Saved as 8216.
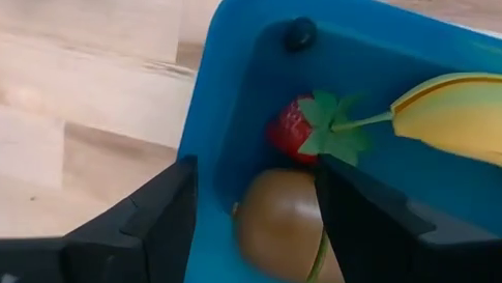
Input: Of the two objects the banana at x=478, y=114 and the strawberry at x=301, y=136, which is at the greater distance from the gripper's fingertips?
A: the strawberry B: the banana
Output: B
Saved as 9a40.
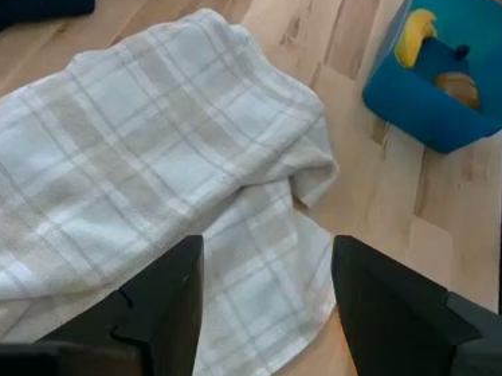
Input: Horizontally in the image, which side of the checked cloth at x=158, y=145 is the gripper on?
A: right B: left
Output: A
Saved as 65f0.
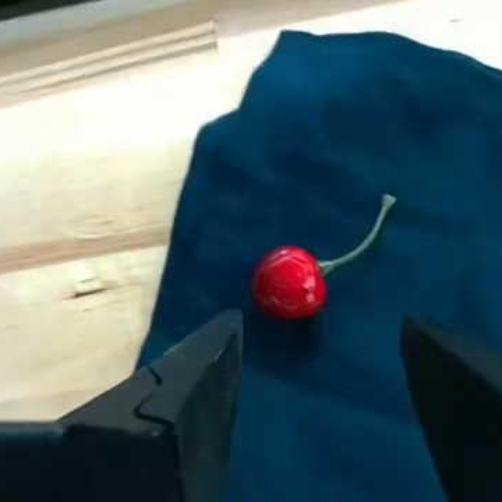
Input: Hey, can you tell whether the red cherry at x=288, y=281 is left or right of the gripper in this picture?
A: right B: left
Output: B
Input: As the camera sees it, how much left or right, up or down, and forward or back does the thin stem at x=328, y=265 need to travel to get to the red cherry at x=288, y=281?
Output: 1.2 cm to the left, 0.4 cm down, 1.0 cm back
